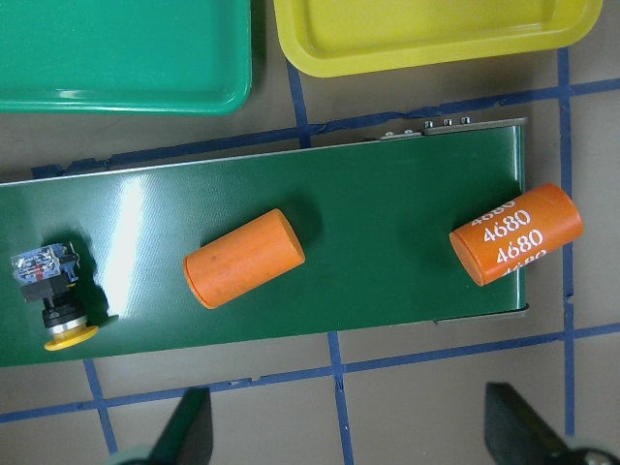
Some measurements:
Tell me how far into the scene the spot at pixel (x=121, y=149) sits, measured from the camera. Give it in cm.
=> About 40.5 centimeters.
Give me the range from the camera to the spot at pixel (x=589, y=46). Give it in cm.
=> About 39.3 centimeters.
Would you say the spot at pixel (x=64, y=304) sits under 70 centimeters away from the camera?
=> Yes.
How far off is the spot at pixel (x=227, y=206) from whoever took this picture (cm)?
=> About 35.0 centimeters.
What's the depth of the spot at pixel (x=441, y=19) in this frame (cm)?
=> About 38.4 centimeters.
Camera-to-spot at pixel (x=545, y=16) range (cm)?
=> About 38.3 centimeters.
The spot at pixel (x=64, y=304) to the spot at pixel (x=227, y=206), how far (cm)?
=> About 14.7 centimeters.
Would the spot at pixel (x=201, y=67) be more than 21 centimeters from the camera in this shot?
=> Yes.
